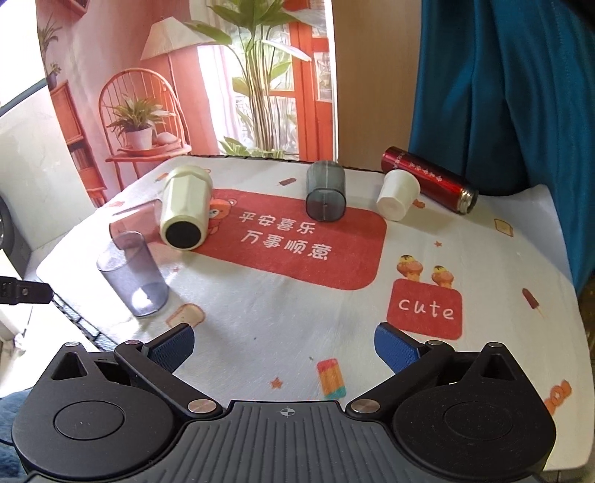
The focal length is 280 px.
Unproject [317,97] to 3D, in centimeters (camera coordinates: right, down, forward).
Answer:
(8.2, -45.2, 67.7)

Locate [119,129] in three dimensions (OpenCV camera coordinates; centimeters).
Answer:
(-66.3, -51.3, 85.6)

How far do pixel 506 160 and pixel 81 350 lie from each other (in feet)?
2.023

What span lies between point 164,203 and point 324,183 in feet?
0.825

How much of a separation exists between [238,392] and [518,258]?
0.444 m

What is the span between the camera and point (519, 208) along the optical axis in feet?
1.307

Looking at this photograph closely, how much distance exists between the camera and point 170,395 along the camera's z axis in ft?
0.197

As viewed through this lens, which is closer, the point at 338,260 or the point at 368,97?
the point at 338,260

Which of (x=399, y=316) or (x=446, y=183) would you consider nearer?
(x=399, y=316)

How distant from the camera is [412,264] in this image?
1.147 feet

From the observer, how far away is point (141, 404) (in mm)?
53

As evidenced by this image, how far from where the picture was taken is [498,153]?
1.237 feet

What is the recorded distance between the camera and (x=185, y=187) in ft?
1.319

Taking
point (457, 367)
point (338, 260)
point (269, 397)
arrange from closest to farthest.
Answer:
point (457, 367), point (269, 397), point (338, 260)

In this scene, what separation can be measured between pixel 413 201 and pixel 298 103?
48.5 cm

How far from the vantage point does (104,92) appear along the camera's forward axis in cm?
73.5

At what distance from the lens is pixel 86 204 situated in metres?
1.473

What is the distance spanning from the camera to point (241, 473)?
0.122 ft

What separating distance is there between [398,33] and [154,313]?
28.72 inches

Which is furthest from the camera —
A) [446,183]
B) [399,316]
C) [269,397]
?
[446,183]

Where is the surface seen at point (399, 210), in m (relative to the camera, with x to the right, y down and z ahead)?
(0.170, -0.075, 0.397)

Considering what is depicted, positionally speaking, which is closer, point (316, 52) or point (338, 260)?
point (338, 260)

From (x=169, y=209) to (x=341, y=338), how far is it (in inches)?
11.56
